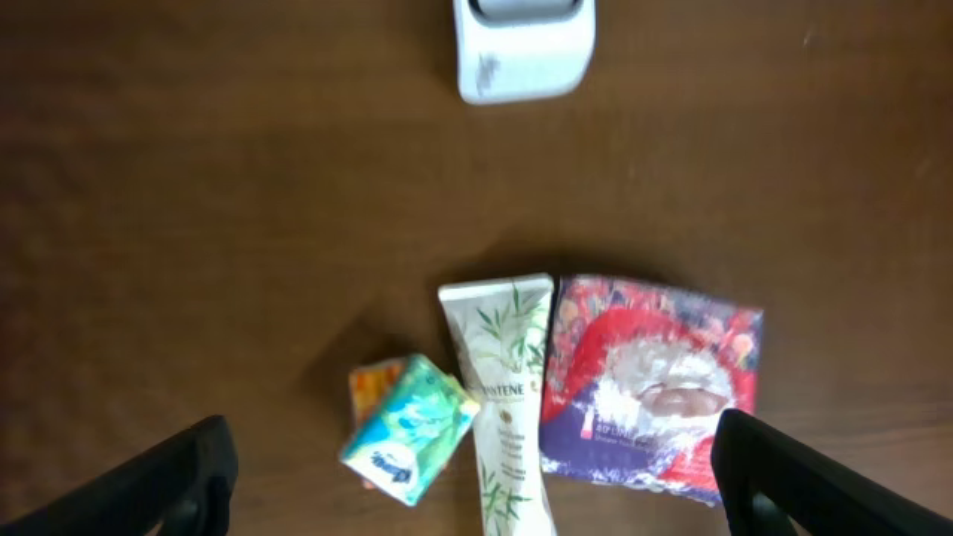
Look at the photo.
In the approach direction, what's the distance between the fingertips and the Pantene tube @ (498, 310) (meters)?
Roughly 0.205 meters ahead of the tips.

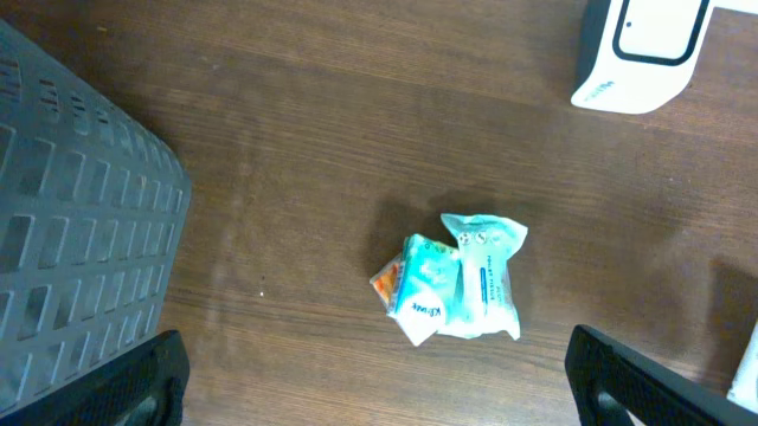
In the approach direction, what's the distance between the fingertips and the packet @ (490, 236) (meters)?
Roughly 0.236 meters ahead of the tips.

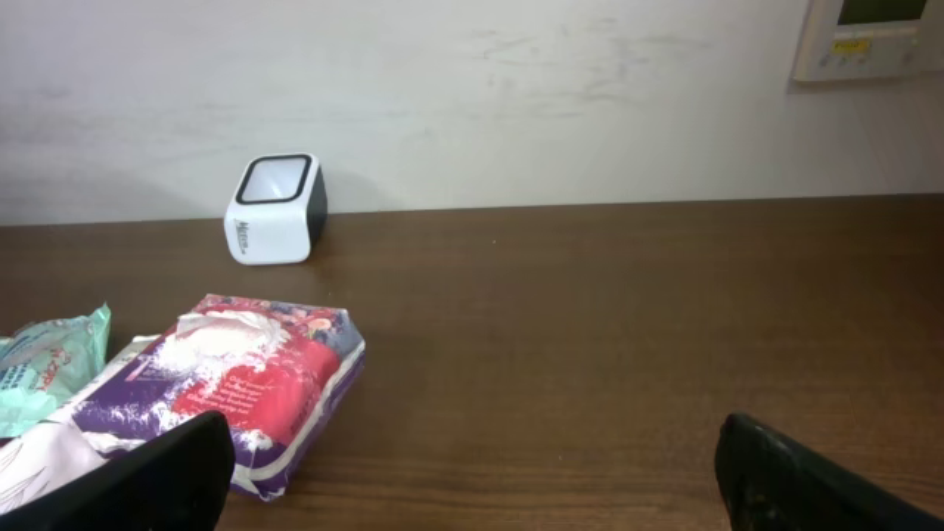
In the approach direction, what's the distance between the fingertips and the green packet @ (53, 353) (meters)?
Roughly 0.208 meters ahead of the tips.

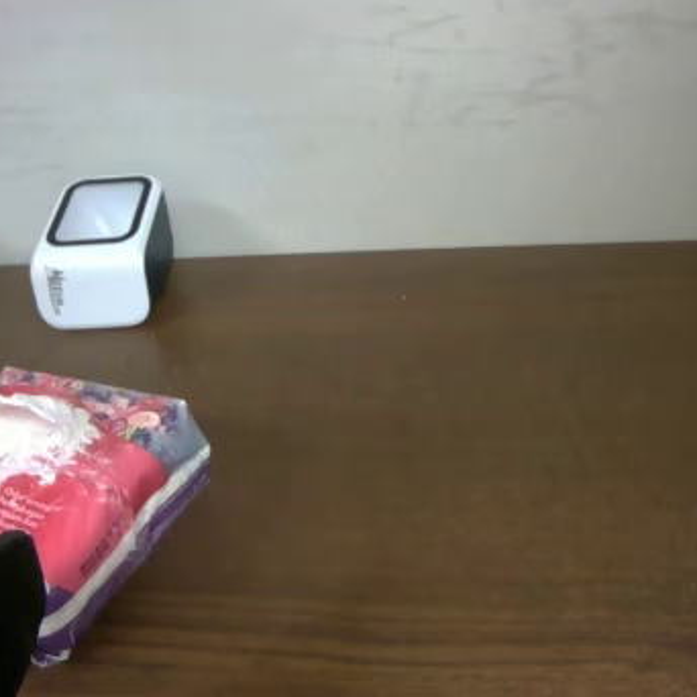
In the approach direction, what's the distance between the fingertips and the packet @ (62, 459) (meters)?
Roughly 0.161 meters ahead of the tips.

